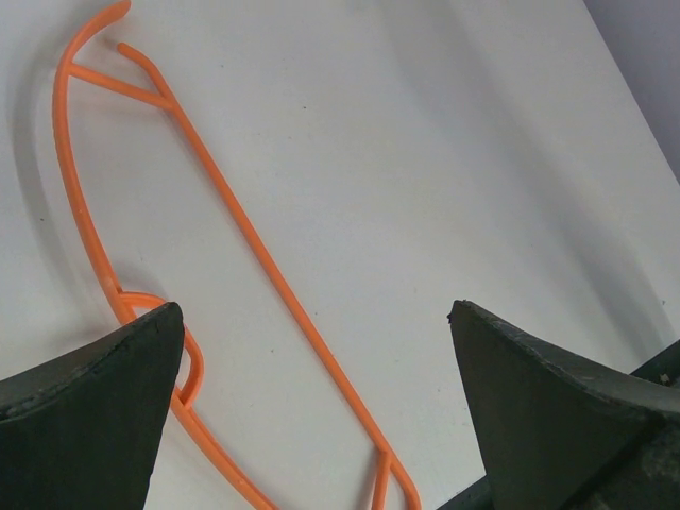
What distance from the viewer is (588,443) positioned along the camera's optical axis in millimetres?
75

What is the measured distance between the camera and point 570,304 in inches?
16.45

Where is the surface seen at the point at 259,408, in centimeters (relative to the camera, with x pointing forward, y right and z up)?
(24.5, -4.4, -8.3)

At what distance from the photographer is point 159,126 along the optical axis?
0.888 feet

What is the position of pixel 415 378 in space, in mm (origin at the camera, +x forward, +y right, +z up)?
(304, 50, -82)

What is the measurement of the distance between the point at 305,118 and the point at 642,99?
615 millimetres

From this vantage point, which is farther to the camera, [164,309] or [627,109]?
[627,109]

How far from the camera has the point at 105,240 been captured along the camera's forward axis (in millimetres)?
232

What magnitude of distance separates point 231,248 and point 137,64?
129 mm

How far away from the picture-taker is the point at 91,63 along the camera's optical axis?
0.262 m

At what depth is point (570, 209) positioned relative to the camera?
470mm

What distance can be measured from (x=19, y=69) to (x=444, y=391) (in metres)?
0.321

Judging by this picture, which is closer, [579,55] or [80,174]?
[80,174]

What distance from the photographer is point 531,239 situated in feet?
1.380

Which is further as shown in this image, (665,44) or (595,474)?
(665,44)

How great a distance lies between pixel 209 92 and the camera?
0.297m

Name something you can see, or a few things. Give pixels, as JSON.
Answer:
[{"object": "orange hanger", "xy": [249, 228]}]

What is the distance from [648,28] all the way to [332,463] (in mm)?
762
